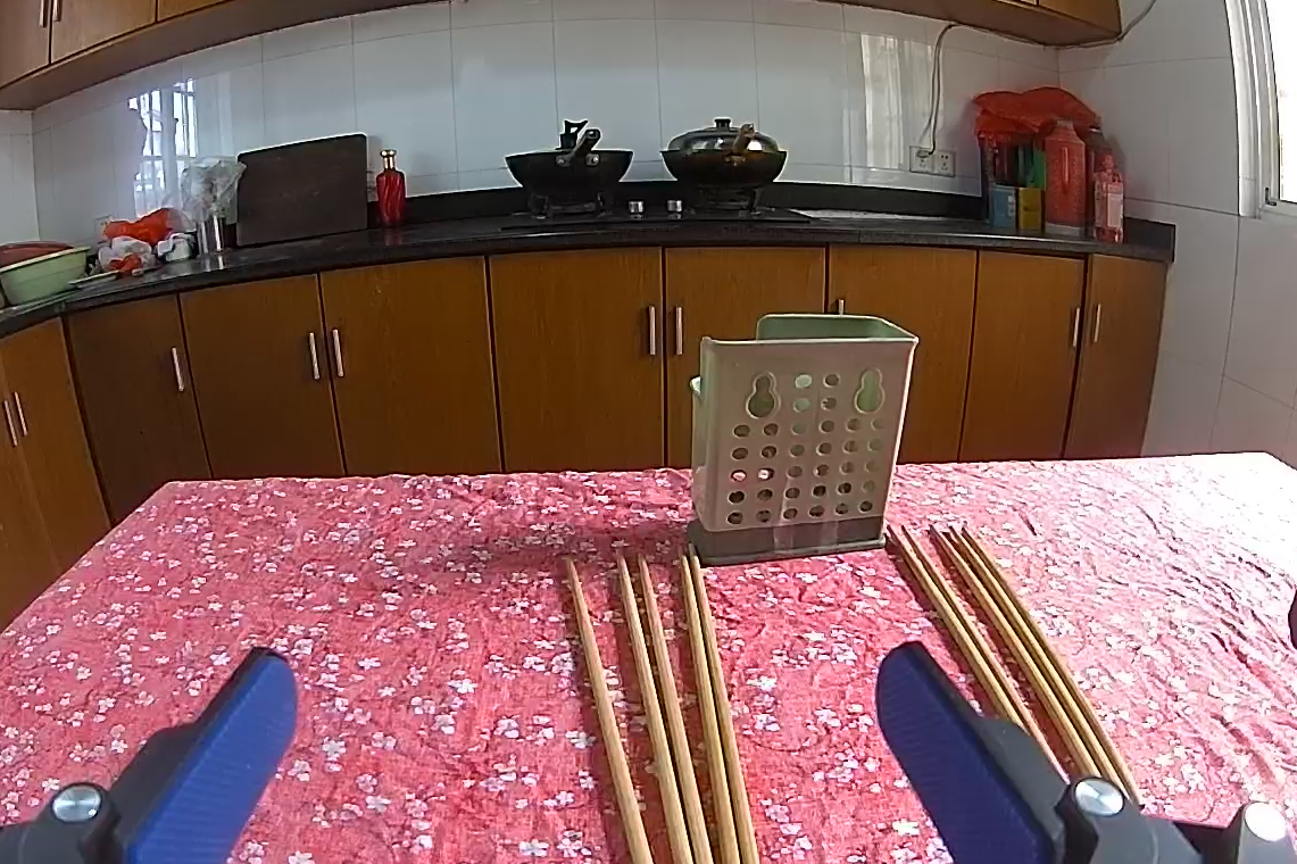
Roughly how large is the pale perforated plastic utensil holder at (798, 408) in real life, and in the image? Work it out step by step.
Real span ≈ 15.6 cm
Opposite edges: (801, 555), (804, 315)
Span in pixels = √((804 − 801)² + (555 − 315)²) = 240 px
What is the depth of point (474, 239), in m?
1.447
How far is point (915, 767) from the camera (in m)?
0.091
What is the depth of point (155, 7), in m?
1.315
